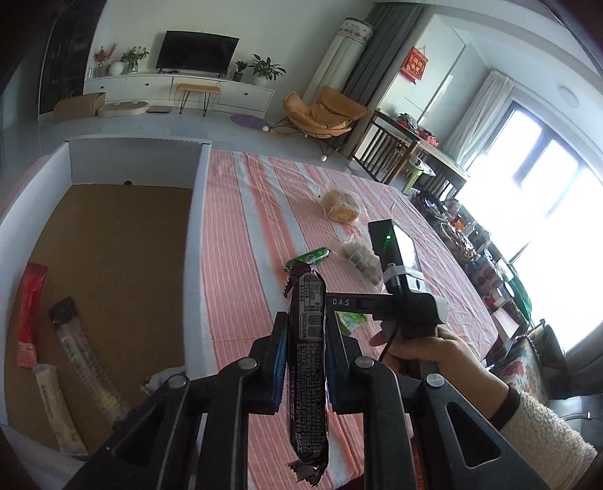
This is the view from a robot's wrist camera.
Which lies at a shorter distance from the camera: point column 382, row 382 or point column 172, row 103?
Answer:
point column 382, row 382
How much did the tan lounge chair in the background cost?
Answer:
I can't tell its price from a photo.
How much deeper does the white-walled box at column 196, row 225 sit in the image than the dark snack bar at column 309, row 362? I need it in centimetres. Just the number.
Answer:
12.3
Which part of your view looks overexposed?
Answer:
The window on the right
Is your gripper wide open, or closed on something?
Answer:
Closed on something
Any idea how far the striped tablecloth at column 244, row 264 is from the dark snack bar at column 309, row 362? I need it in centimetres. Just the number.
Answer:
26.6
